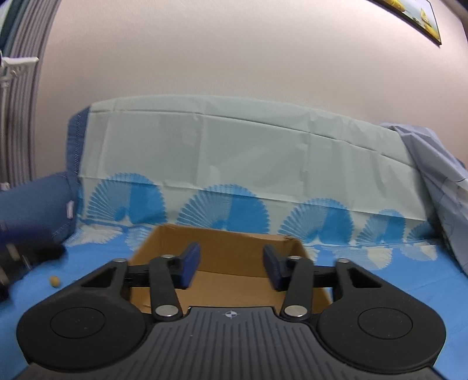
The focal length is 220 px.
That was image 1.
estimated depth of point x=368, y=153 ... 0.643 metres
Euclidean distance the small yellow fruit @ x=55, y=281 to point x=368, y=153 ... 0.965 metres
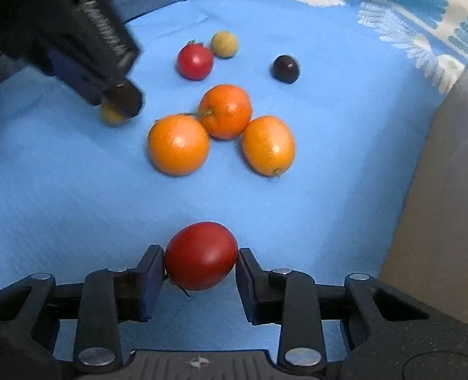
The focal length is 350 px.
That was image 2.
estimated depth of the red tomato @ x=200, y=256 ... 0.131 metres
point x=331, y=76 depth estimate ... 0.334 metres
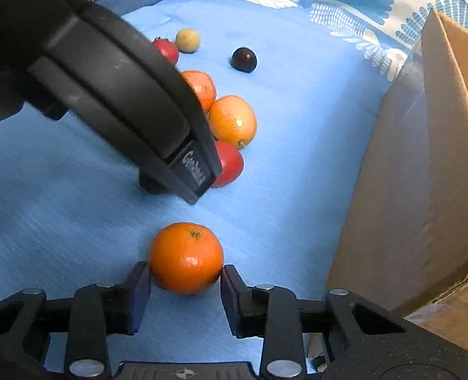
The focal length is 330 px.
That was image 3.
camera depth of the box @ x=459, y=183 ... 0.107 metres
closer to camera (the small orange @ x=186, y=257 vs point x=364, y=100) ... the small orange @ x=186, y=257
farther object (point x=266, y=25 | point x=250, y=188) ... point x=266, y=25
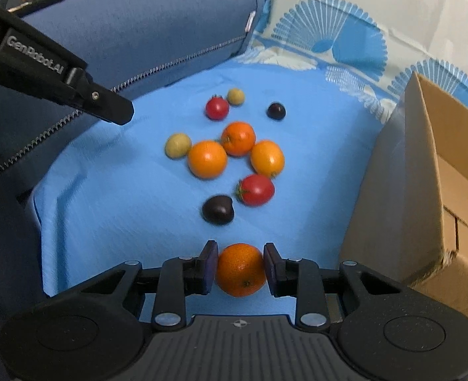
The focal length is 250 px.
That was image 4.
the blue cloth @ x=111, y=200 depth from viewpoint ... 0.212 metres
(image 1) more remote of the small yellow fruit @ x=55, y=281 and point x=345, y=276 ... the small yellow fruit @ x=55, y=281
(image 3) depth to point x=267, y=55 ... 0.360 metres
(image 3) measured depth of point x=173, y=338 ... 0.158 metres
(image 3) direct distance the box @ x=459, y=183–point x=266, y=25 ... 0.366 metres
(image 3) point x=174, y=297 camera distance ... 0.172 metres
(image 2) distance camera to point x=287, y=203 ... 0.232 metres
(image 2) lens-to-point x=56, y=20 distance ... 0.100 metres
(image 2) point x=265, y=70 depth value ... 0.317 metres
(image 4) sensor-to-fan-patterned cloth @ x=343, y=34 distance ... 0.434 metres
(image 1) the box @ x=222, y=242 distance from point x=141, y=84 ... 0.679 metres
